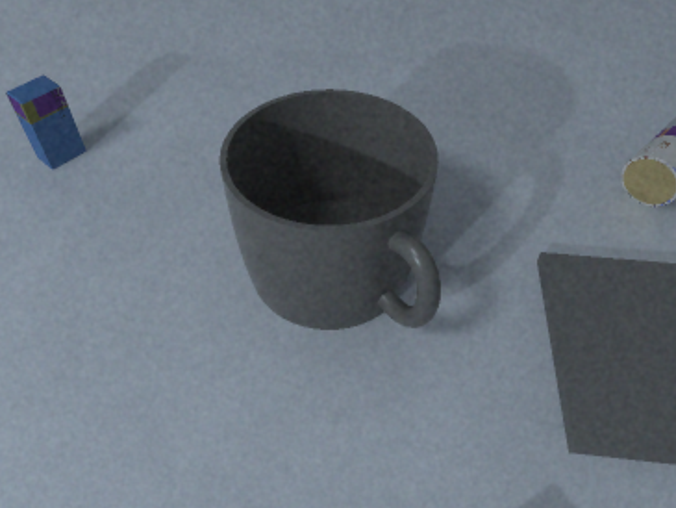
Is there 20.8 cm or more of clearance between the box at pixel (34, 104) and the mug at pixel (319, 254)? no
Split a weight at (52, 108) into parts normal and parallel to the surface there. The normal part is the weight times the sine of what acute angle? ~0 deg
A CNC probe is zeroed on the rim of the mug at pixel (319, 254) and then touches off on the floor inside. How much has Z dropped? ~7.0 cm
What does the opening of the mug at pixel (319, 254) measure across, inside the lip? ~9.1 cm
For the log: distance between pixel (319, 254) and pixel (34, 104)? ~21.5 cm
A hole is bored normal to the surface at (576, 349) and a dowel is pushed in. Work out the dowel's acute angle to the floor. ~90 deg
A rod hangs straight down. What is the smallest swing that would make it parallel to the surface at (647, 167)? ~1 deg
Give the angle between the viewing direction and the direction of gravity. ~41 deg
